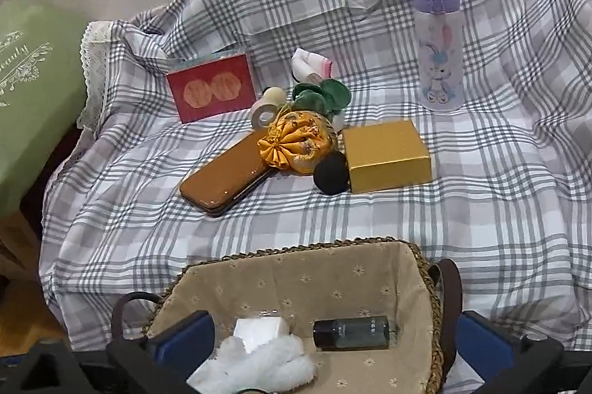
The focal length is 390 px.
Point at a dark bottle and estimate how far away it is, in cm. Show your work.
Position in the image: (352, 335)
Opposite edges: (312, 336), (390, 332)
Apparent size = √((390 - 312)² + (336 - 332)²) = 78 px
Physical size ≈ 7.2 cm
Depth = focal length × physical size / apparent size = 390 × 7.2 / 78 = 36.0 cm
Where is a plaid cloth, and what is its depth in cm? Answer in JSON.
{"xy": [537, 188], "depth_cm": 34.4}
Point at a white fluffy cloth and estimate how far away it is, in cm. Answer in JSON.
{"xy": [255, 369], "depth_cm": 30.2}
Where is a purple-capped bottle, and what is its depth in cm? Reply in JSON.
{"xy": [437, 44], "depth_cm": 45.1}
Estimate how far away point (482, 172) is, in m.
0.40
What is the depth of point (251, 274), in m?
0.36
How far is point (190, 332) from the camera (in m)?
0.11
